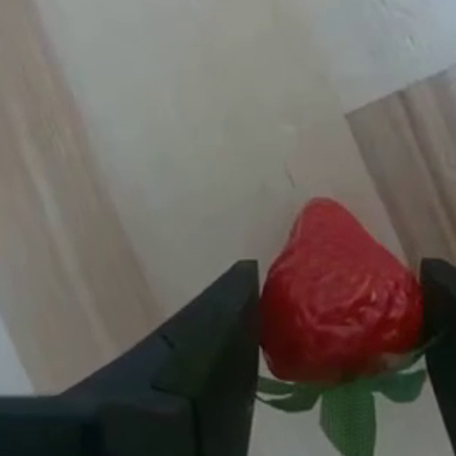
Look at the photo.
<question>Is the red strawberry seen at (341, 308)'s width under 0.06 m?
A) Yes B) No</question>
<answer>A)</answer>
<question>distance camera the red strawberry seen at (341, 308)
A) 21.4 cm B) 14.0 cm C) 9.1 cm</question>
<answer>C)</answer>
